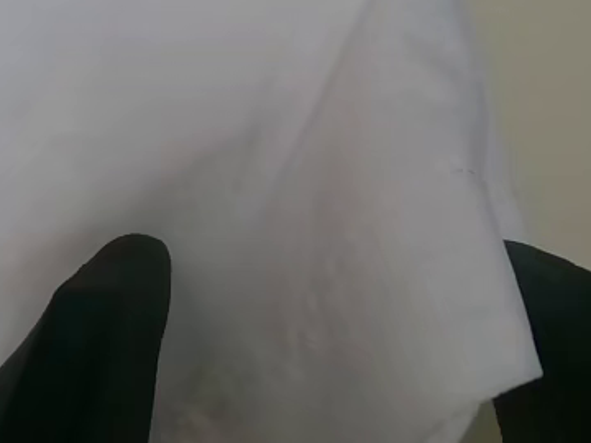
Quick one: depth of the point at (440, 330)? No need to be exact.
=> The camera sees the point at (440, 330) at a depth of 77 millimeters.
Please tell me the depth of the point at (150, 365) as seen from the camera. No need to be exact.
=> The depth of the point at (150, 365) is 80 millimeters.
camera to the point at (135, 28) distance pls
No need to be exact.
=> The point at (135, 28) sits 101 millimeters from the camera.
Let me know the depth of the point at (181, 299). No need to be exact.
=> The point at (181, 299) has a depth from the camera of 98 millimeters.
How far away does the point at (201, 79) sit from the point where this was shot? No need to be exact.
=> The point at (201, 79) lies at roughly 101 millimeters from the camera.
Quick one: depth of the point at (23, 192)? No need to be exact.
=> The image puts the point at (23, 192) at a depth of 98 millimeters.
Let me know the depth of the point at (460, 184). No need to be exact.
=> Measured from the camera, the point at (460, 184) is 86 millimeters away.
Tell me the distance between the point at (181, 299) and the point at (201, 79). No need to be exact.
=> The 3D distance between the point at (181, 299) and the point at (201, 79) comes to 34 millimeters.
